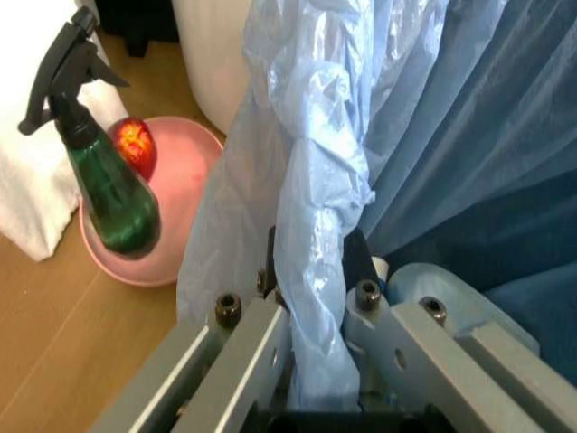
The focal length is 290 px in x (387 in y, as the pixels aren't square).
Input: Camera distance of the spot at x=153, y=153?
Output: 42.8cm
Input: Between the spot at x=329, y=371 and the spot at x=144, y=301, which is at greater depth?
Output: The spot at x=144, y=301
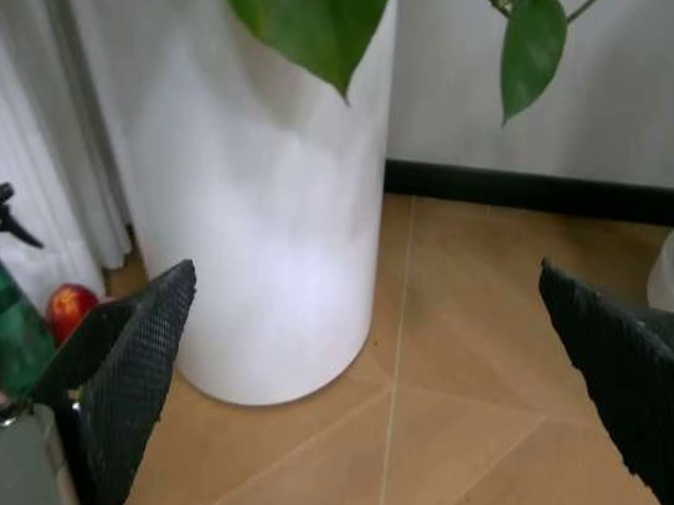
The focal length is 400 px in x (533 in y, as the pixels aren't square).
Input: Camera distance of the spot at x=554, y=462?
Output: 51.1cm
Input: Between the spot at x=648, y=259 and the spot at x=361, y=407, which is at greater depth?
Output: The spot at x=648, y=259
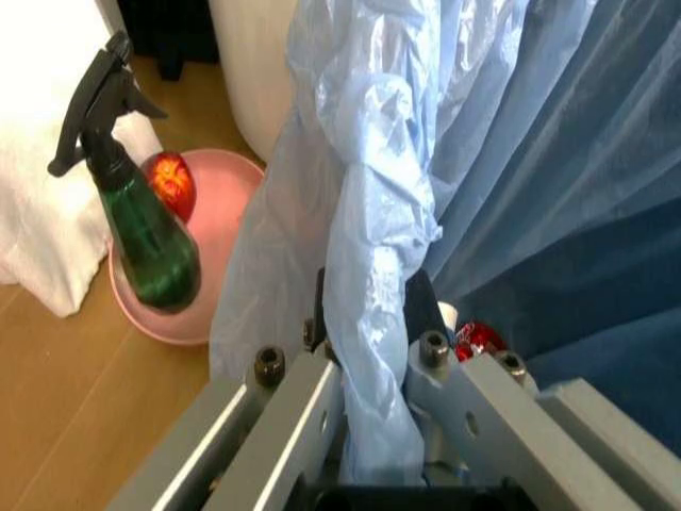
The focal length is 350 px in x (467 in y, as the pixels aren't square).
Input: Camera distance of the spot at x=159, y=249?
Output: 36.3cm
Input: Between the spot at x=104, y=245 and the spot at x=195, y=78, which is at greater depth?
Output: The spot at x=195, y=78
